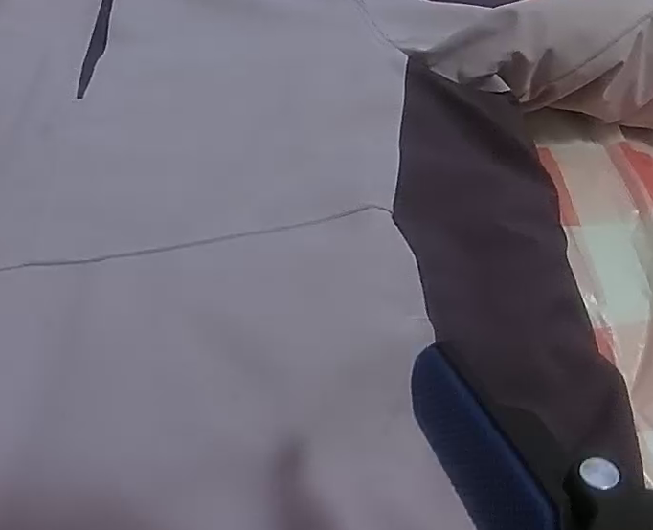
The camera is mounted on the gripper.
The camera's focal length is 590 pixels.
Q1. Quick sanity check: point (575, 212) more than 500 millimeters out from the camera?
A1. no

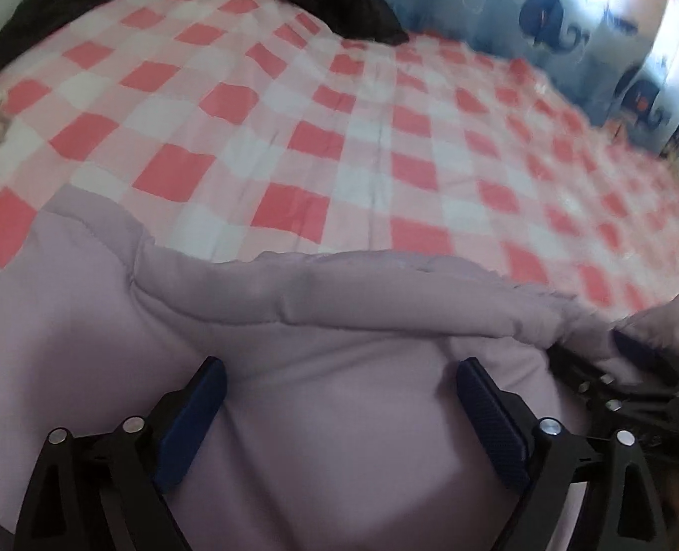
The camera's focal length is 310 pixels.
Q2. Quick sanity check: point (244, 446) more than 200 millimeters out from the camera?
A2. no

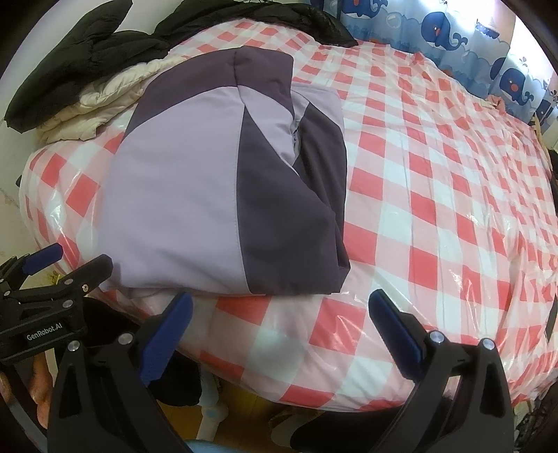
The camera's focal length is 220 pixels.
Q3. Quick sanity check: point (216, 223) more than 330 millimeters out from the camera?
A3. no

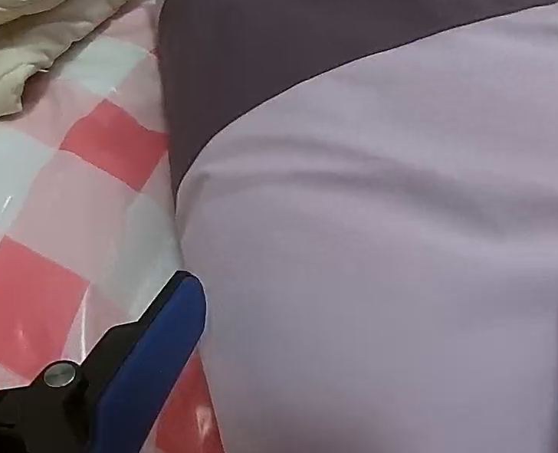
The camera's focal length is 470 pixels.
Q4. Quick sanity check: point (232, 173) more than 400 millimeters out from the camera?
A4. no

